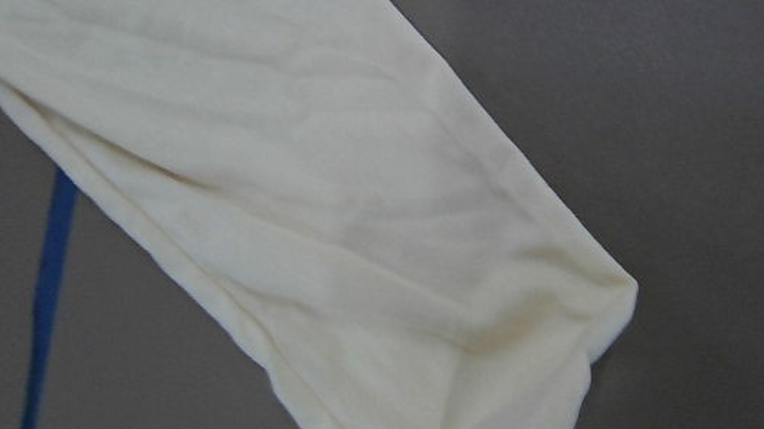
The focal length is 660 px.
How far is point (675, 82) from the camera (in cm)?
21.2
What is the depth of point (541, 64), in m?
0.219
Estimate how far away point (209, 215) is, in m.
0.234
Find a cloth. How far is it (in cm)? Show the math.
Location: (197, 52)
Edge pixels: (155, 258), (409, 24)
Size in pixels = √((409 − 155)² + (258 − 24)²) = 345 px
True size ≈ 12.2 cm
Depth = focal length × true size ÷ size in pixels = 660 × 12.2 ÷ 345 = 23.3 cm
